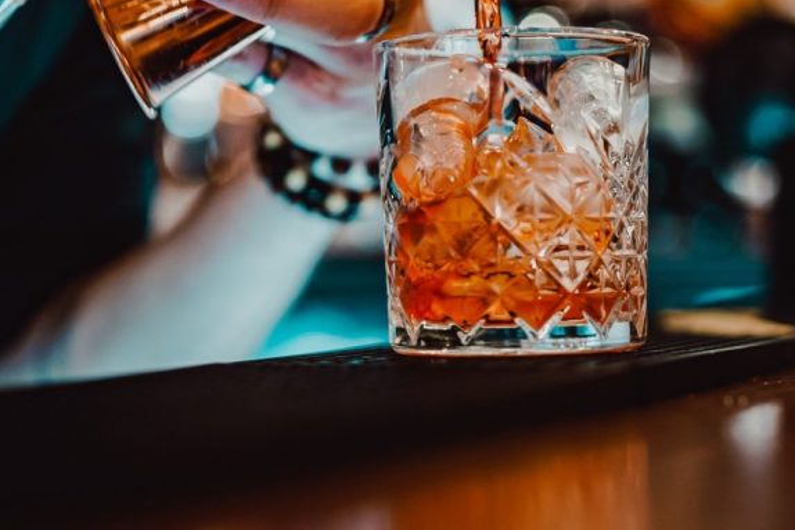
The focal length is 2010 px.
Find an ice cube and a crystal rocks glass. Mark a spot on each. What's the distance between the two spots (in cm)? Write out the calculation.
Ice cube: pixel (589, 108), depth ≈ 56.9 cm
Crystal rocks glass: pixel (514, 193), depth ≈ 55.8 cm
Gap across the image ≈ 3.2 cm
Depth gap = 56.9 - 55.8 = 1.1 cm
Straight-line distance = √(gap across the image² + depth gap²) = √(3.2² + 1.1²) = 3.4 cm
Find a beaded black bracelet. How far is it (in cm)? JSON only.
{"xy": [315, 176], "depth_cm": 78.3}
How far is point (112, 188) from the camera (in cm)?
92.2
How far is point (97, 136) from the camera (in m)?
0.909
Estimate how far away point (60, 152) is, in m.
0.901
